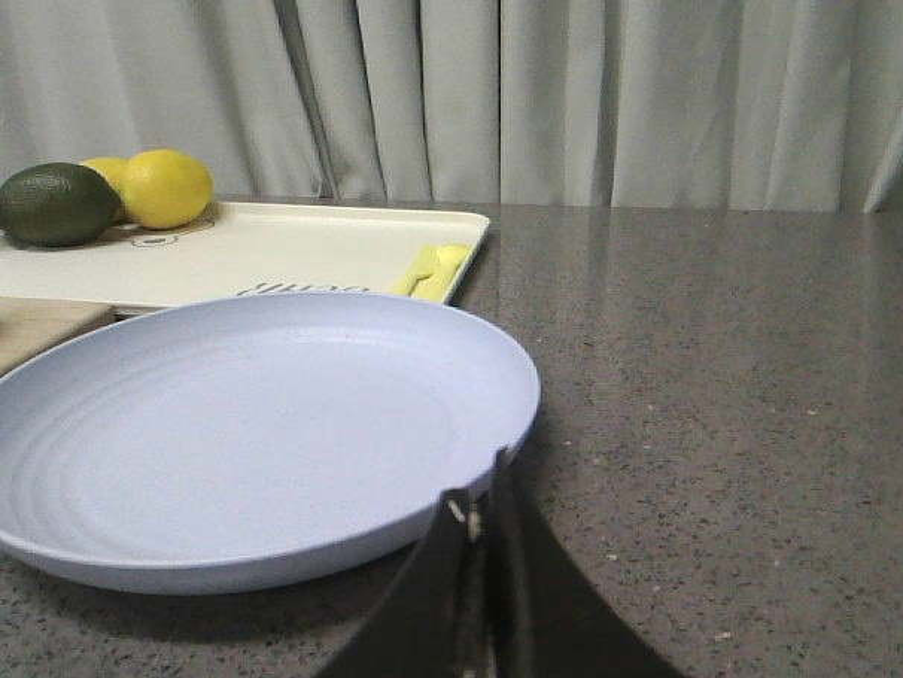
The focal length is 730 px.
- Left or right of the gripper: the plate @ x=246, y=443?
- Left
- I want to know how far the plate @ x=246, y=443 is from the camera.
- 31 cm
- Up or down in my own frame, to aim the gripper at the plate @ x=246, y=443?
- Down
